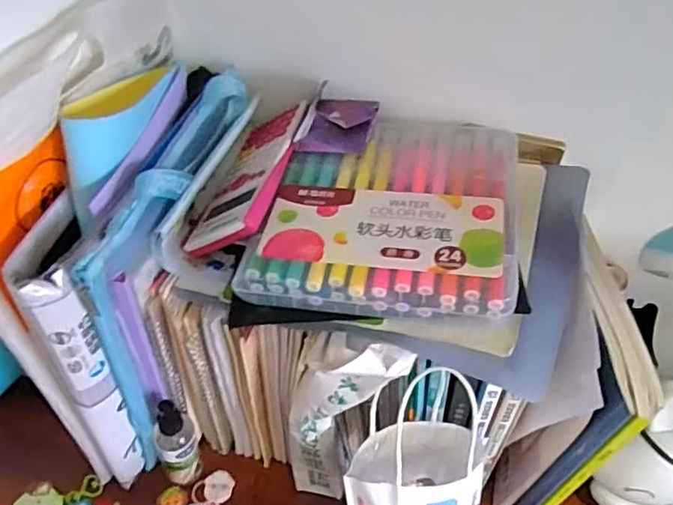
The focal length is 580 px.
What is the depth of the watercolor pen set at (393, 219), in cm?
43.6
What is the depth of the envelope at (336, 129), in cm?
48.2
